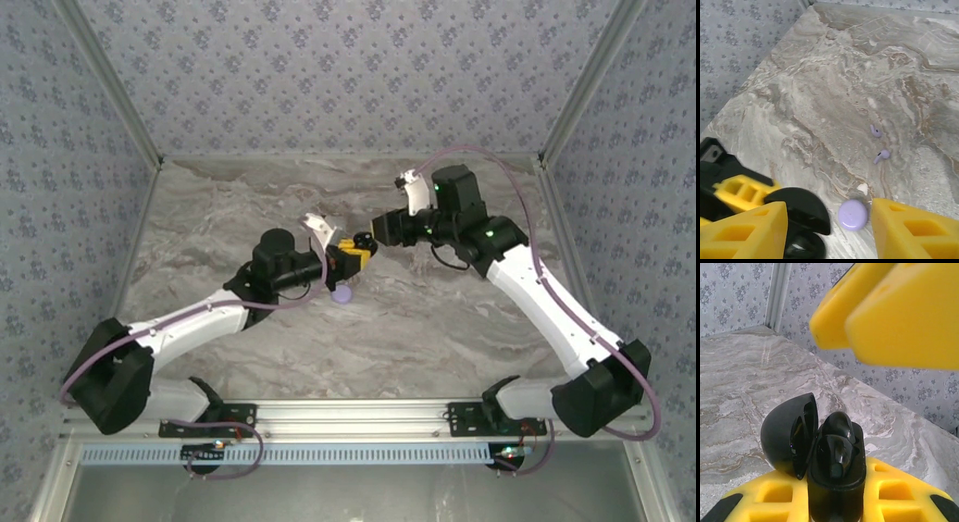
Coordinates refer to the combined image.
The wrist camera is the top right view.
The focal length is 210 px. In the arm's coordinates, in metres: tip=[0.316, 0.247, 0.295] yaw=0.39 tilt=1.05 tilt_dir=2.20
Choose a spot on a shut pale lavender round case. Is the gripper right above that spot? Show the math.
Shut pale lavender round case: at (853, 214)
Spot straight below the gripper: (902, 244)
Error right in the image ≈ -0.066 m
Error up in the image ≈ 0.045 m
Image right, in the arm's axes = (cos(yaw), sin(yaw)) = (cos(0.39), sin(0.39)) = (0.925, 0.380)
Image up, in the arm's axes = (-sin(yaw), cos(yaw)) = (-0.380, 0.925)
Move = error right · image right + error up · image up = -0.066 · (0.925, 0.380) + 0.045 · (-0.380, 0.925) = (-0.078, 0.017) m
New position = tip + move = (0.316, 0.247) + (-0.078, 0.017) = (0.238, 0.264) m
Distance to move = √((-0.078)² + 0.017²) = 0.080 m
Lined up (within 0.02 m)? 0.080 ≥ 0.02, so no
